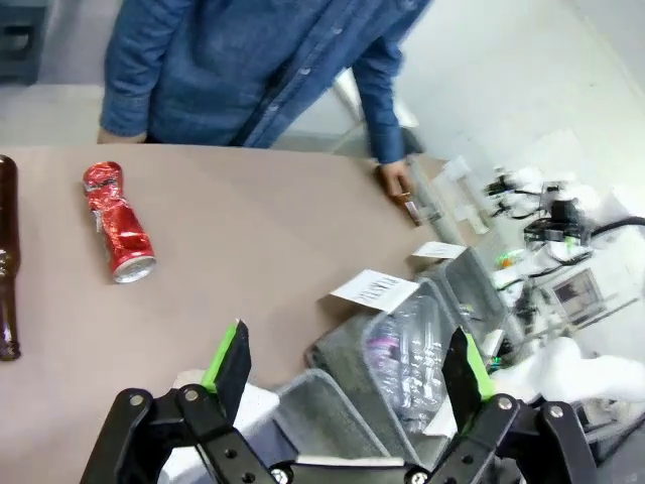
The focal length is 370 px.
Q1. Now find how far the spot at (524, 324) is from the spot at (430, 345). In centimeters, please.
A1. 167.1 centimetres

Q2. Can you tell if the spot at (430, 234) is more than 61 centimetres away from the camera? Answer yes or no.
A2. yes

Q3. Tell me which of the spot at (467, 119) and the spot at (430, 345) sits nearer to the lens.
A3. the spot at (430, 345)

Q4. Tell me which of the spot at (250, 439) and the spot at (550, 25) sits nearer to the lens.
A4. the spot at (250, 439)

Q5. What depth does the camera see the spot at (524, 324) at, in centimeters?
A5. 191.4 centimetres

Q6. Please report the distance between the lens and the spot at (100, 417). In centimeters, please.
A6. 27.4 centimetres

